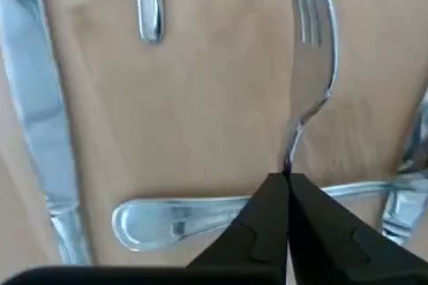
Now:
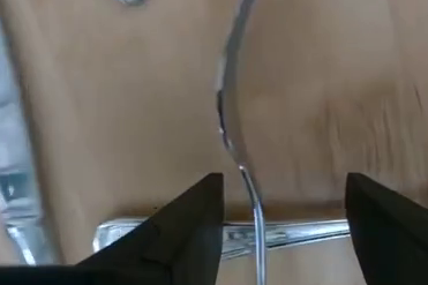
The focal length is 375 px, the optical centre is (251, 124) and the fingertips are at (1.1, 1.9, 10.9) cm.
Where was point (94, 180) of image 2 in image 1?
[118, 174]
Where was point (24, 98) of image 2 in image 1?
[70, 116]
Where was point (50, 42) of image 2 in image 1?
[92, 76]
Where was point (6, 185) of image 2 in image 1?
[50, 180]
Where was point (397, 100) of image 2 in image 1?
[354, 109]
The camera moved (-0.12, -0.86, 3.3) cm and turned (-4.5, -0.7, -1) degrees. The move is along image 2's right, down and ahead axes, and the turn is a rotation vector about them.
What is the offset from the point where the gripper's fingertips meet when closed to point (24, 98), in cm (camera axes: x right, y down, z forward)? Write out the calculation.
Same point in image 1: (70, 116)
Lens distortion: small
With the camera's turn undone = (70, 116) rotated by (4.5, 0.7, 1) degrees = (75, 83)
Disparity in x = 75 - 24 = 51 px
Pixels from centre = 75 - 251 = -176 px
Depth = (focal length · move right - pixels from centre · move ahead) / disparity = (375 · (-0.12) - (-176) · 3.3) / 51 = (-45 - (-580.8)) / 51 = 535.8 / 51 = 10.5 cm
Right of the camera = (x - centre x) · depth / focal length = (24 - 251) · 10.5 / 375 = -6.4 cm
Down from the camera = (y - centre y) · depth / focal length = (98 - 124) · 10.5 / 375 = -0.7 cm
From the fingertips = (right, down, depth) - fingertips = (-6.4, -0.7, 10.5) - (1.1, 1.9, 10.9) = (-7.5, -2.6, -0.4) cm
If I closed now, would that point be between the fingertips? no
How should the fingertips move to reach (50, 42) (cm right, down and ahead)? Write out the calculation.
Same point in image 1: (92, 76)
Lens distortion: small
With the camera's turn undone = (92, 76) rotated by (4.5, 0.7, 1) degrees = (96, 43)
Disparity in x = 96 - 50 = 46 px
Pixels from centre = 96 - 251 = -155 px
Depth = (focal length · move right - pixels from centre · move ahead) / disparity = (375 · (-0.12) - (-155) · 3.3) / 46 = (-45 - (-511.5)) / 46 = 466.5 / 46 = 10.1 cm
Right of the camera = (x - centre x) · depth / focal length = (50 - 251) · 10.1 / 375 = -5.4 cm
Down from the camera = (y - centre y) · depth / focal length = (42 - 124) · 10.1 / 375 = -2.2 cm
From the fingertips = (right, down, depth) - fingertips = (-5.4, -2.2, 10.1) - (1.1, 1.9, 10.9) = (-6.5, -4.1, -0.8) cm
If I closed now, would that point be between the fingertips? no
